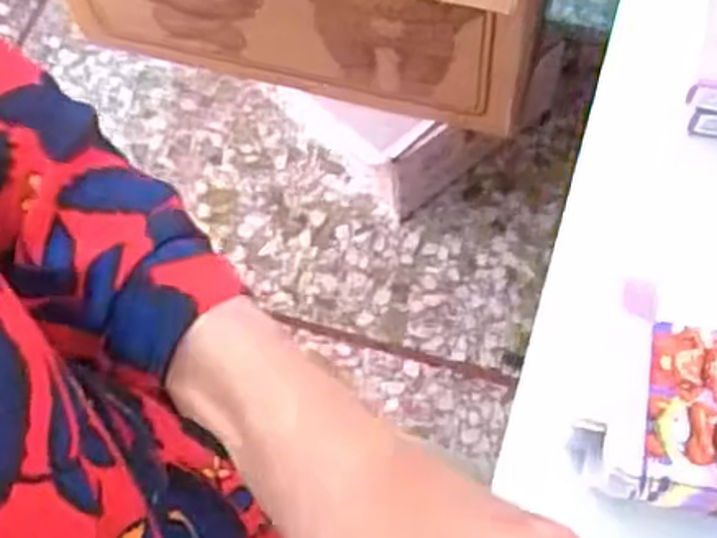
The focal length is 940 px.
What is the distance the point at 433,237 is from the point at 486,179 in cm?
11.2

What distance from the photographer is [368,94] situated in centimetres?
104.6

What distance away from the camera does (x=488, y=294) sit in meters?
1.13

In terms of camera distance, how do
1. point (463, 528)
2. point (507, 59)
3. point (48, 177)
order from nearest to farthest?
point (463, 528), point (48, 177), point (507, 59)

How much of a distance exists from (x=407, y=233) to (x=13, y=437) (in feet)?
3.04

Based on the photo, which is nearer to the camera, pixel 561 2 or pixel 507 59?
pixel 507 59

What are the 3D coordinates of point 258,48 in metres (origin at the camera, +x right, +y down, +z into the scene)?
(-0.107, -0.237, 1.027)

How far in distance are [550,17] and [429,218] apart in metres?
0.35

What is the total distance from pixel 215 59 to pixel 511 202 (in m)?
0.40

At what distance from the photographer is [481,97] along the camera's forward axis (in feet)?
3.28

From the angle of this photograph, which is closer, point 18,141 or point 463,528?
point 463,528

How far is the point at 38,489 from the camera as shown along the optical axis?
0.810 ft

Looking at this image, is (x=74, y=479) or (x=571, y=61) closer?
(x=74, y=479)

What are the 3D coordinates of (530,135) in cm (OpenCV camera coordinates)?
(22.3, -17.3, 121.6)

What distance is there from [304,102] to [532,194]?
1.021 ft

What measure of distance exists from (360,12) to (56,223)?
0.67 metres

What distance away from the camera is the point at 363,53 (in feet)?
3.22

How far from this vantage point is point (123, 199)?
12.18 inches

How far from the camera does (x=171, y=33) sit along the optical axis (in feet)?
3.42

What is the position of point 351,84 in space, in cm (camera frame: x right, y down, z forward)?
(-0.7, -20.1, 103.8)

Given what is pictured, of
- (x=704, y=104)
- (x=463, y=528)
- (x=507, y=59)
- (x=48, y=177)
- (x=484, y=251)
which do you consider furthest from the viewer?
(x=484, y=251)

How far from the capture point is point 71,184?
1.010 feet

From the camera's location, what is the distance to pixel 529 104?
1226 mm
